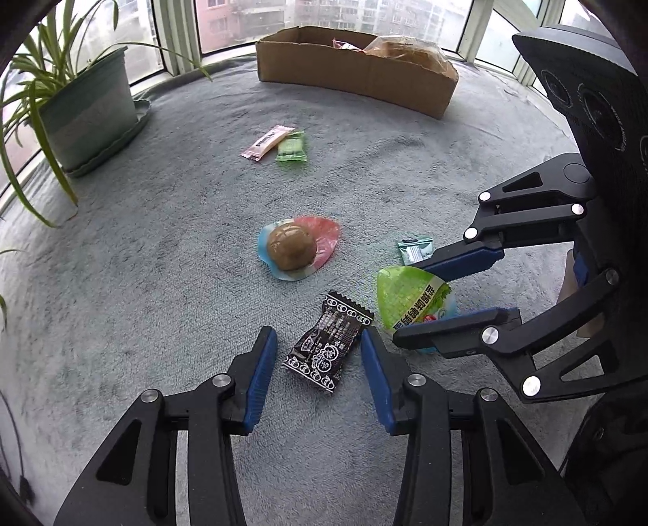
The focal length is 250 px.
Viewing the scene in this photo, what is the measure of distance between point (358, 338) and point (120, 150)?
1.020ft

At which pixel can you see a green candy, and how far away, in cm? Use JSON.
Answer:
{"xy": [291, 147], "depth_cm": 18.4}

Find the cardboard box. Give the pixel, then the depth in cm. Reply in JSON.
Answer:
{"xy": [356, 77], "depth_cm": 22.7}

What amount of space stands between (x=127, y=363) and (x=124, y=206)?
0.130 m

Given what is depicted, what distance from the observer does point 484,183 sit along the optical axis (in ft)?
0.641

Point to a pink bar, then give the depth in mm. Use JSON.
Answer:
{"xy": [267, 141], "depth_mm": 185}

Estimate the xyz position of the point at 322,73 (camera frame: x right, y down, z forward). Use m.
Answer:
(0.004, -0.237, 0.233)

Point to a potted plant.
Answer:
(89, 121)

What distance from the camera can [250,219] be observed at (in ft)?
0.512

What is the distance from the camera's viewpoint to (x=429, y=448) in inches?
1.89

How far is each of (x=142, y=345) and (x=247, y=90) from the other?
0.300 m

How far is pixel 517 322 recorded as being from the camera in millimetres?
75

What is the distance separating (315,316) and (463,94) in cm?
48.5

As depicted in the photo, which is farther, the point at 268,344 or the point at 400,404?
the point at 268,344

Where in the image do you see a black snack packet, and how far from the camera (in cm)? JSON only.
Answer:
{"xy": [328, 344], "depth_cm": 11.6}

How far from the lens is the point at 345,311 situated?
129mm

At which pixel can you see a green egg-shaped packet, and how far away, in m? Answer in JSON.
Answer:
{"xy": [409, 299], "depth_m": 0.114}

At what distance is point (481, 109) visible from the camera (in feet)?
0.982

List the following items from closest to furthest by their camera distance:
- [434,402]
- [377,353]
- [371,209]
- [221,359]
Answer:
[434,402] → [377,353] → [221,359] → [371,209]

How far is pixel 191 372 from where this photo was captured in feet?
0.367

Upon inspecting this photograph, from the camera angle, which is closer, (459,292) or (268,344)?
(268,344)

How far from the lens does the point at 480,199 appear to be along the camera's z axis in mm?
113

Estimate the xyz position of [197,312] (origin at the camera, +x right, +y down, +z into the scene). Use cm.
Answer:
(-6.9, 2.4, 12.7)
